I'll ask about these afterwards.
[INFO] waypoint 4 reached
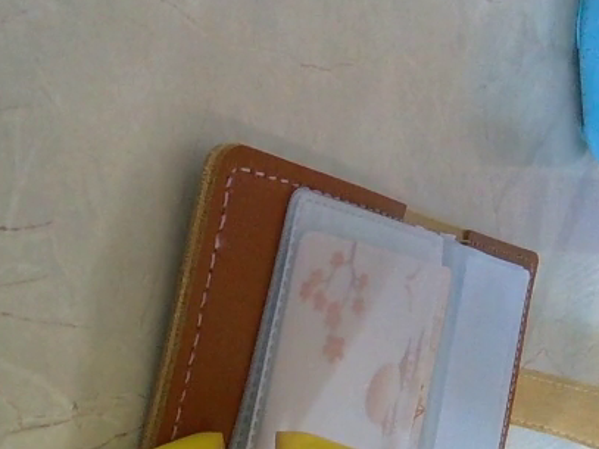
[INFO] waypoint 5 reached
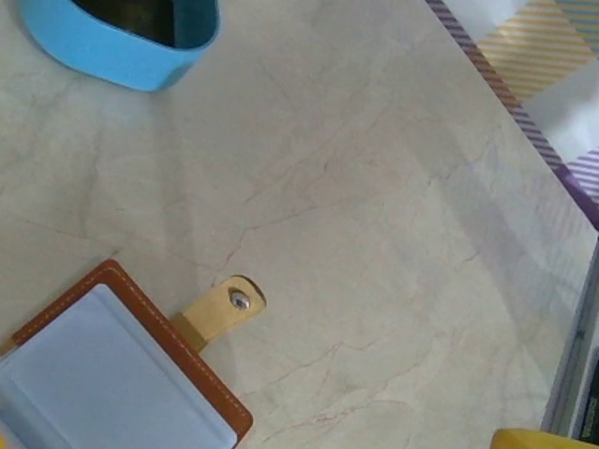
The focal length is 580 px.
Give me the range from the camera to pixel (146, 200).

29.5 cm, roughly.

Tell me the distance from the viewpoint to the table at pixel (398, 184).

Maybe 44.9 cm.

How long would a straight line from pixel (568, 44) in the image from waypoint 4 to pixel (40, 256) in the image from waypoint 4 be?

About 22.8 cm.

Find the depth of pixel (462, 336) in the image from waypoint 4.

Roughly 15.2 cm from the viewpoint.

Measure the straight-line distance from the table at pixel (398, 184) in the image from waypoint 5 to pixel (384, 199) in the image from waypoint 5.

Just about 2.6 cm.

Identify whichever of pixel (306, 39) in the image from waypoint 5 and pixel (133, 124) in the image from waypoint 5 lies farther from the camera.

Pixel (306, 39) in the image from waypoint 5, it's more distant.

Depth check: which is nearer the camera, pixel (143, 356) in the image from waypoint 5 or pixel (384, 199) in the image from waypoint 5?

Pixel (143, 356) in the image from waypoint 5 is nearer.

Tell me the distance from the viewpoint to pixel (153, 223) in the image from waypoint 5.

Approximately 29.2 cm.

